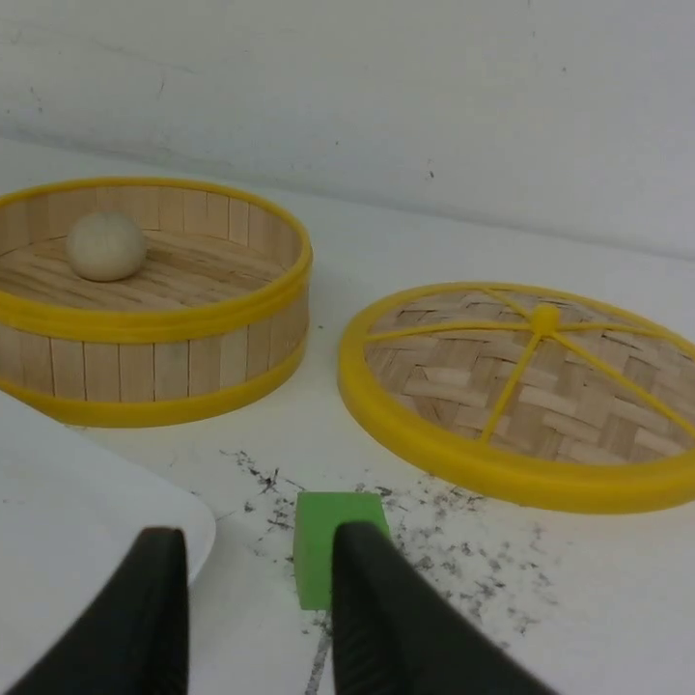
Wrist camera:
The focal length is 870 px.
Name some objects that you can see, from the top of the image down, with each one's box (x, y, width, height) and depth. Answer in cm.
- beige round bun: [66, 212, 81, 70], 54.8 cm
- green block: [293, 491, 96, 119], 35.5 cm

